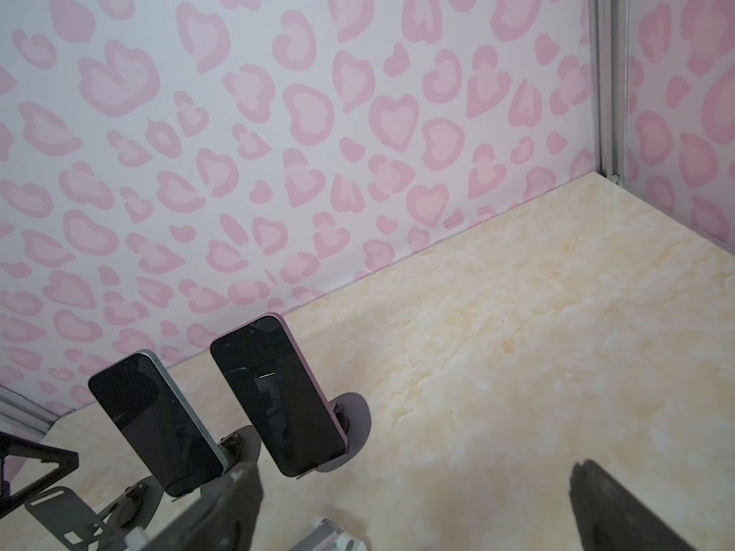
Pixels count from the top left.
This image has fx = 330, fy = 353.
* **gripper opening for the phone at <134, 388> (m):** 0.074
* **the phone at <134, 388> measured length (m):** 0.145
